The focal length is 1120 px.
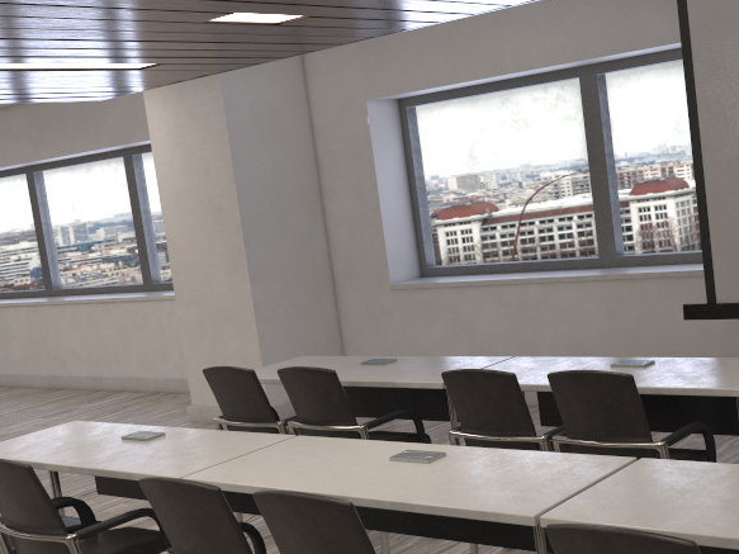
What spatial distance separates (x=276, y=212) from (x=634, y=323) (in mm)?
2941

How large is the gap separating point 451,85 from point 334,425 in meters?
3.68

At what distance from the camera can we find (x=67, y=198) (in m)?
12.2

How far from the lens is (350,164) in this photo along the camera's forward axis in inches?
348

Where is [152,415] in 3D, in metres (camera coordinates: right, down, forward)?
(-1.83, 1.18, 9.74)

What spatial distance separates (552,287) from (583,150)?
1.01 m

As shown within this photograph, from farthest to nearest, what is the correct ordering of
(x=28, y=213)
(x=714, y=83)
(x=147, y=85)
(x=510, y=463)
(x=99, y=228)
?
(x=28, y=213), (x=99, y=228), (x=147, y=85), (x=714, y=83), (x=510, y=463)

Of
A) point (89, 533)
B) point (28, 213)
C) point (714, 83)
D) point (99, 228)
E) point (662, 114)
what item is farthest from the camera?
point (28, 213)

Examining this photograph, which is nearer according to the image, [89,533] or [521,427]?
[89,533]

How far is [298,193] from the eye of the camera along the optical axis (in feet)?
29.3

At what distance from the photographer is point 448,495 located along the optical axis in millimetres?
3324

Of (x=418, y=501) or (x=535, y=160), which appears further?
(x=535, y=160)

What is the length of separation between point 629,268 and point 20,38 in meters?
4.42

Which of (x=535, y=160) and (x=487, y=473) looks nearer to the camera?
(x=487, y=473)

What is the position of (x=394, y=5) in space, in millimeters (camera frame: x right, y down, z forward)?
(113, -1169, 4888)

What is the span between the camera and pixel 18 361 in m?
12.5

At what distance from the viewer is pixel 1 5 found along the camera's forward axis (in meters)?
3.94

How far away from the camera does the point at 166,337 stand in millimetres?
10743

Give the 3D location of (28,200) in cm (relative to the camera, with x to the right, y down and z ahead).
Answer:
(-369, -82, 1270)

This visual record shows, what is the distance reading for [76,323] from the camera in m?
11.7

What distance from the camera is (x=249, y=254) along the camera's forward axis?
8522mm

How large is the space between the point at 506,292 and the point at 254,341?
6.45ft

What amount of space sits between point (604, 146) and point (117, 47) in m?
3.72
